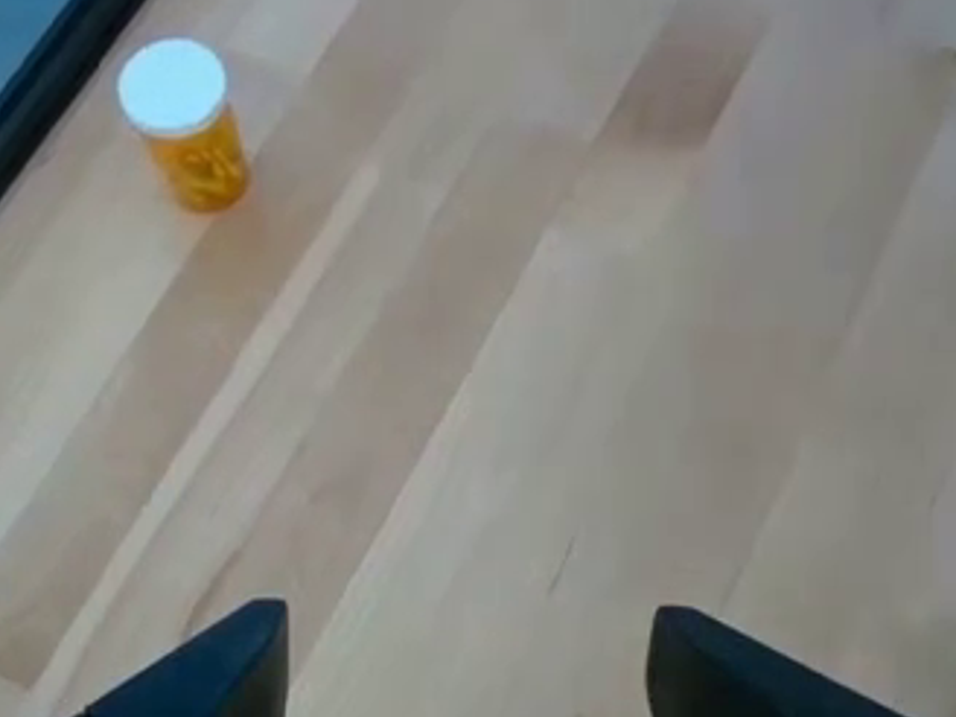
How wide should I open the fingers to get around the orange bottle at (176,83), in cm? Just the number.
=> 3.8
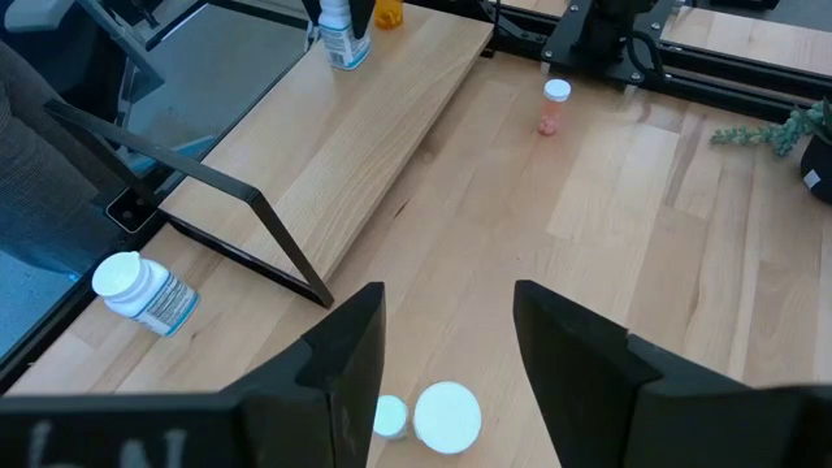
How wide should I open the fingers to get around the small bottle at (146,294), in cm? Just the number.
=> 4.9
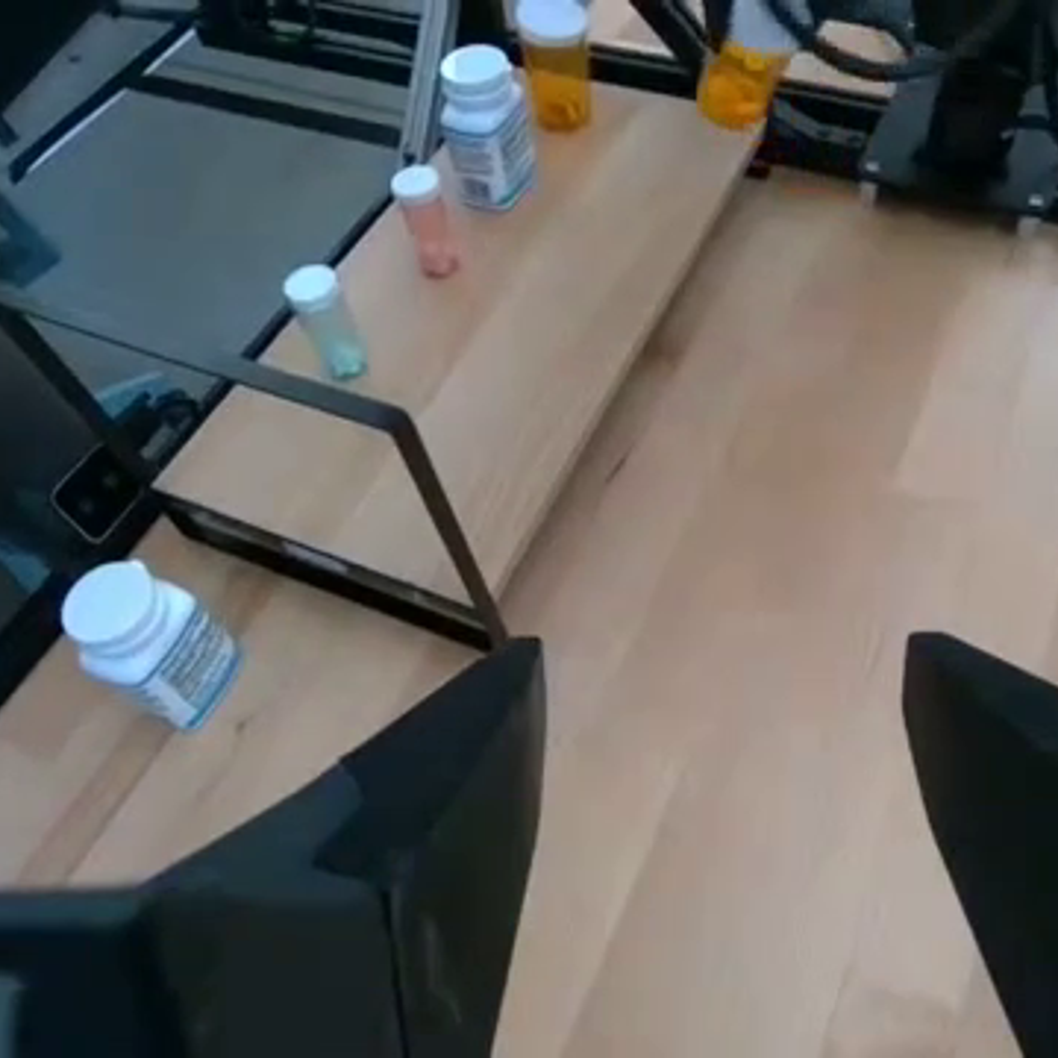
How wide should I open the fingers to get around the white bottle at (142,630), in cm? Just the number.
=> 4.9
